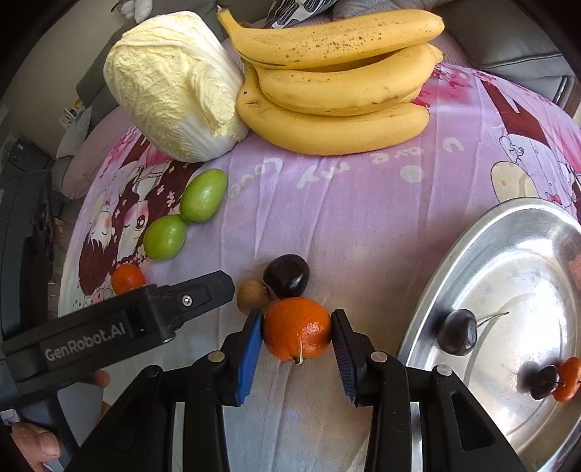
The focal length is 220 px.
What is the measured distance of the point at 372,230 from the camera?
145 millimetres

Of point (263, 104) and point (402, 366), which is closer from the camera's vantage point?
point (402, 366)

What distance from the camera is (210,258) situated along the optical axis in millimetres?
185

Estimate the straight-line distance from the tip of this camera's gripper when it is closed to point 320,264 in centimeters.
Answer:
4.1

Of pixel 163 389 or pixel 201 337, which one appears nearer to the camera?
pixel 163 389

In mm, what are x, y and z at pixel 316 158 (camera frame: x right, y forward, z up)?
(19, 181, 85)

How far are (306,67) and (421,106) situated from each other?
10.9cm

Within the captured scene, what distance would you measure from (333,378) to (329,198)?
128mm

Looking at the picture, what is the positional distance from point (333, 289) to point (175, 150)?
0.197 meters

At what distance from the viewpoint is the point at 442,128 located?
15.0 cm

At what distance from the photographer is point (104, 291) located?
239 millimetres

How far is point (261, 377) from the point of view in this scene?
143 millimetres

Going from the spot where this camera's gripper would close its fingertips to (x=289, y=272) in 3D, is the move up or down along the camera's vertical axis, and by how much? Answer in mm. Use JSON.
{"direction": "up", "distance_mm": 26}

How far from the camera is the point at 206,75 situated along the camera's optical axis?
11.0 centimetres

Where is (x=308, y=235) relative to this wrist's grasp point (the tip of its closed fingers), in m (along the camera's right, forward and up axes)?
(0.009, 0.032, 0.051)

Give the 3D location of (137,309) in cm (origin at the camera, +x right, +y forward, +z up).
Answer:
(-6.0, 6.8, -2.1)

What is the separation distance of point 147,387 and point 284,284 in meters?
0.099

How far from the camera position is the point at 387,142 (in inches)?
6.21

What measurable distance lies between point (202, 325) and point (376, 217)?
0.525 ft

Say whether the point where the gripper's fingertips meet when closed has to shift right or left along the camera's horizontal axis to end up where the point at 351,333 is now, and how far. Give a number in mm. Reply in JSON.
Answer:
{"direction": "right", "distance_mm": 25}

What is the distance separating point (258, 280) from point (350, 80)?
6.55 inches

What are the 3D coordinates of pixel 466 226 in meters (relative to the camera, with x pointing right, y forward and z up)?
(0.118, 0.119, 0.020)

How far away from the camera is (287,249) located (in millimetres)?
163

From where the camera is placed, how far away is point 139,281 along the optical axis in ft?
0.656

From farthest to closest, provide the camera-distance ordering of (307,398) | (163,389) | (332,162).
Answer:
(332,162) → (307,398) → (163,389)

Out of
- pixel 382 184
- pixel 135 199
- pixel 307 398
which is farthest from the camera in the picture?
pixel 135 199
